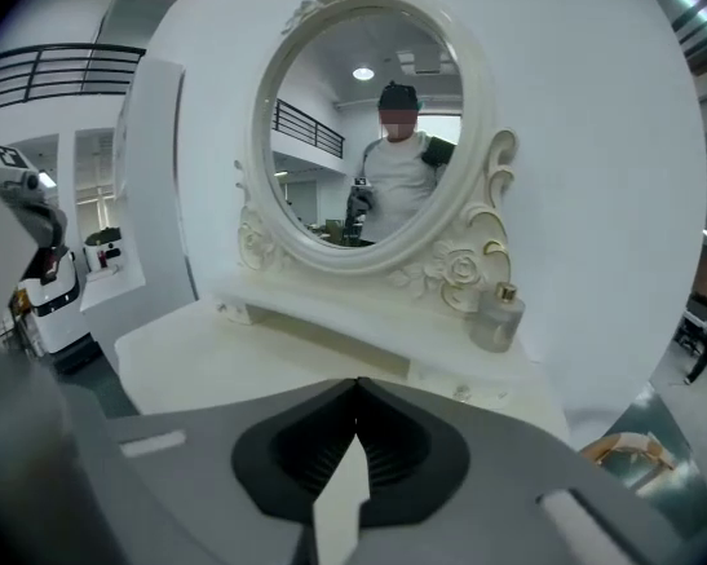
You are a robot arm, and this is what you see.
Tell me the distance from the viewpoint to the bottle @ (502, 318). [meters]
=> around 0.234 m
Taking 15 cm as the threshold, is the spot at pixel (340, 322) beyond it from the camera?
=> yes
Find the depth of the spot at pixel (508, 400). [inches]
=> around 9.3 in
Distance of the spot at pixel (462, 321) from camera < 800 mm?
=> yes
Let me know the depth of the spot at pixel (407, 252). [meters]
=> around 0.340 m
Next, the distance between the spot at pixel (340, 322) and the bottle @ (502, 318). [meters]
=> around 0.263 m
